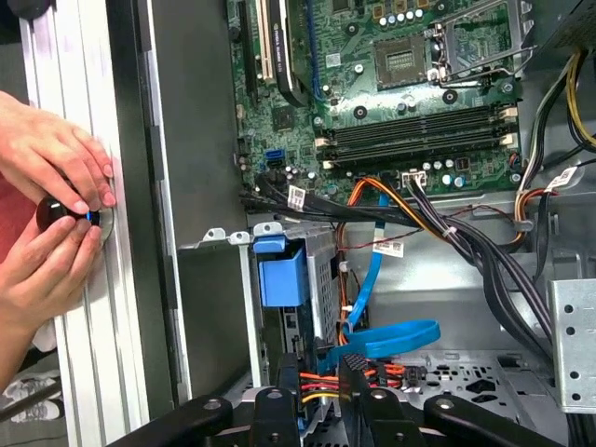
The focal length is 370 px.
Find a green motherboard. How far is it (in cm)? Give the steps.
Location: (379, 116)
Edges: (236, 100), (517, 100)
Size in pixels = 517 - 236 = 281 px
Actual size ≈ 24.7 cm
Depth = focal length · actual size / size in pixels = 370 · 24.7 / 281 = 32.5 cm
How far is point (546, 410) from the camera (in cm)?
23.7
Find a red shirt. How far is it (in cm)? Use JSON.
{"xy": [17, 209], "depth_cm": 57.0}
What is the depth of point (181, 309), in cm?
21.7
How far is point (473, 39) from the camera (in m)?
0.301
